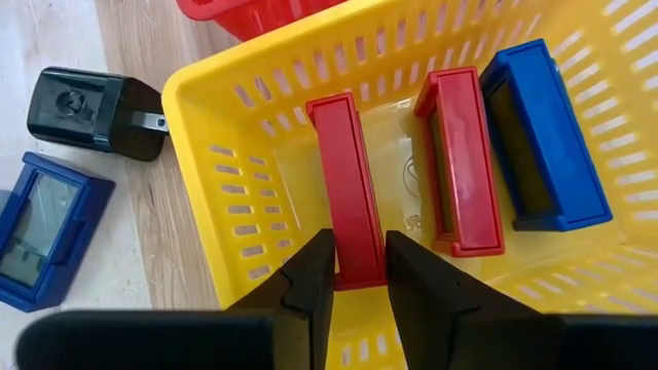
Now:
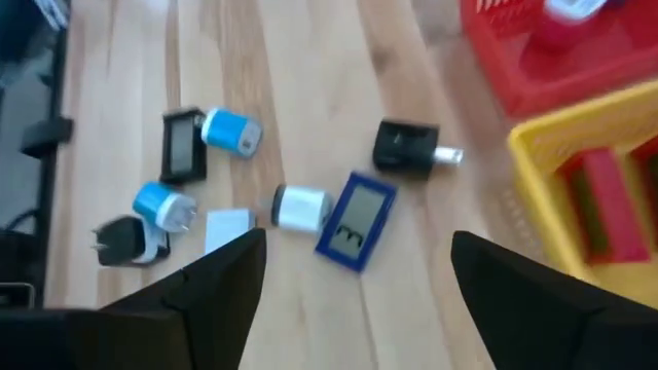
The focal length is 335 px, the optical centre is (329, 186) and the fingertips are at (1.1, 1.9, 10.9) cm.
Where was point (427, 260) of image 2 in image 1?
[149, 277]
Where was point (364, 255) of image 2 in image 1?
[44, 282]
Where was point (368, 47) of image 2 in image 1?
out of view
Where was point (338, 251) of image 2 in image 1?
[12, 277]
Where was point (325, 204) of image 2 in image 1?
out of view
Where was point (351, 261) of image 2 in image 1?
[25, 292]
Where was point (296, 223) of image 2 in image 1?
out of view
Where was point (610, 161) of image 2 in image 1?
[348, 122]
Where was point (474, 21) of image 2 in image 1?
out of view
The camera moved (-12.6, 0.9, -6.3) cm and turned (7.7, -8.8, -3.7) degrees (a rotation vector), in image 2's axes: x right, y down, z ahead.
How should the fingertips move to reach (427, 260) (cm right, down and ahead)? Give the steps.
Same point in image 1: (149, 277)
Lens distortion: small
Corrected for the turn = (149, 277) rotated by (-7.7, 8.8, 3.7) degrees = (198, 309)
Disparity in x = 198 - 427 = -229 px
Pixels from centre = 198 - 329 = -131 px
Depth = (focal length × move right - pixels from centre × move ahead) / disparity = (335 × (-12.6) - (-131) × (-6.3)) / (-229) = (-4221 - 825.3) / (-229) = -5046.3 / (-229) = 22.0 cm
Right of the camera = (x - centre x) × depth / focal length = (427 - 329) × 22.0 / 335 = 6.4 cm
Down from the camera = (y - centre y) × depth / focal length = (260 - 186) × 22.0 / 335 = 4.9 cm
Offset = (right, down, depth) - fingertips = (6.4, 4.9, 22.0) - (1.1, 1.9, 10.9) = (5.3, 3.0, 11.1) cm
Is that point where the fingertips would close? no
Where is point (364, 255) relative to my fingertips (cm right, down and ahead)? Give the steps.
Same point in image 1: (44, 282)
Lens distortion: small
Corrected for the turn = (44, 282) rotated by (-7.7, 8.8, 3.7) degrees = (107, 303)
Disparity in x = 107 - 364 = -257 px
Pixels from centre = 107 - 329 = -222 px
Depth = (focal length × move right - pixels from centre × move ahead) / disparity = (335 × (-12.6) - (-222) × (-6.3)) / (-257) = (-4221 - 1398.6) / (-257) = -5619.6 / (-257) = 21.9 cm
Right of the camera = (x - centre x) × depth / focal length = (364 - 329) × 21.9 / 335 = 2.3 cm
Down from the camera = (y - centre y) × depth / focal length = (255 - 186) × 21.9 / 335 = 4.5 cm
Offset = (right, down, depth) - fingertips = (2.3, 4.5, 21.9) - (1.1, 1.9, 10.9) = (1.2, 2.6, 11.0) cm
Is that point where the fingertips would close? no
